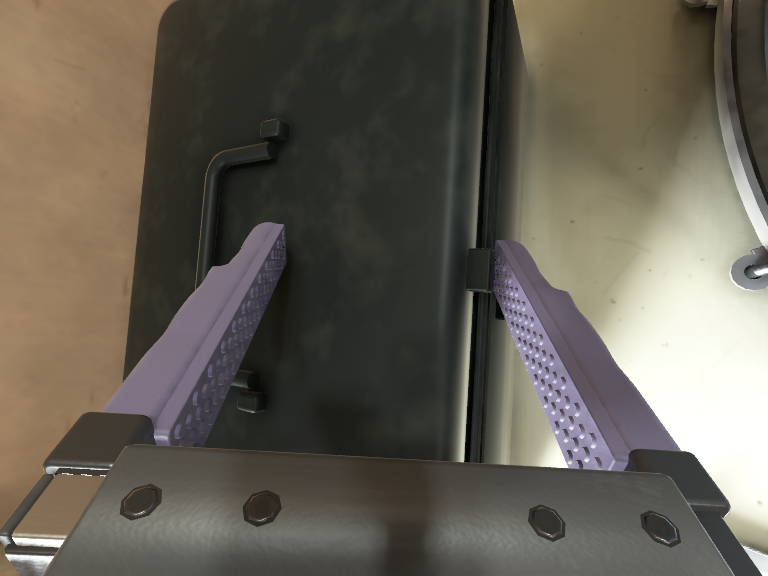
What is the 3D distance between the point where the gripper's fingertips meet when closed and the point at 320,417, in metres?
0.07

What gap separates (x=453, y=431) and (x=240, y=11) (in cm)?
22.7

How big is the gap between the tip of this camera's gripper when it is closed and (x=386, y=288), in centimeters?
1.6

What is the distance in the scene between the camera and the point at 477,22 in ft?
0.53

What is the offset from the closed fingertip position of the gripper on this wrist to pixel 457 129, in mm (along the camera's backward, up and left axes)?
(13, 43, -25)

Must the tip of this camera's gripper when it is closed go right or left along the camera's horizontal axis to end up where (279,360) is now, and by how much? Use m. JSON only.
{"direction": "left", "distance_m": 0.048}

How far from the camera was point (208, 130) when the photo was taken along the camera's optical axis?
223 millimetres

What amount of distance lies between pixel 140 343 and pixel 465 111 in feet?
0.68

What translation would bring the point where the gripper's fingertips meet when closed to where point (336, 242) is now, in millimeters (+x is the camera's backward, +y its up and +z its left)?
(-8, 4, 22)

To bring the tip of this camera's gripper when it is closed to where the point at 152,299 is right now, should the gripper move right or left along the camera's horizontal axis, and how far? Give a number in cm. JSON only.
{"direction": "left", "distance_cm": 13.1}

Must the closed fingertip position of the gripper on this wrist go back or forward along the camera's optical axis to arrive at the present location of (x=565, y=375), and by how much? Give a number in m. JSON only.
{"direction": "back", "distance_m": 0.068}

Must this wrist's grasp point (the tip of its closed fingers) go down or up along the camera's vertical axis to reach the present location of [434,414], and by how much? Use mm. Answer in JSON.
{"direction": "down", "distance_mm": 59}

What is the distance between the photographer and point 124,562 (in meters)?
0.05

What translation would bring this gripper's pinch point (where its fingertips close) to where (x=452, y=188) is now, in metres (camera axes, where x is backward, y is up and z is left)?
(0.014, 0.021, -0.023)

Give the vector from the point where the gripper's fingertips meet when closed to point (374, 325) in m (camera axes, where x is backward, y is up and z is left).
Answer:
(0.004, -0.029, 0.006)

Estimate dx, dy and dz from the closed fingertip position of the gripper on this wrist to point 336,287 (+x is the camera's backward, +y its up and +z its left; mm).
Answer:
(-6, -14, 22)

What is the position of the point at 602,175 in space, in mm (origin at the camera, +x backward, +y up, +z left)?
(-270, 72, -139)

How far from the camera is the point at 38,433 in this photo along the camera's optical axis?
26.4 cm

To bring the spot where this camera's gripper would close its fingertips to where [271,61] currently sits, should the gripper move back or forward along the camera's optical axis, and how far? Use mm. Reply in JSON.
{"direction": "forward", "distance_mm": 36}

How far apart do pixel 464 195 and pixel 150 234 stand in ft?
0.60
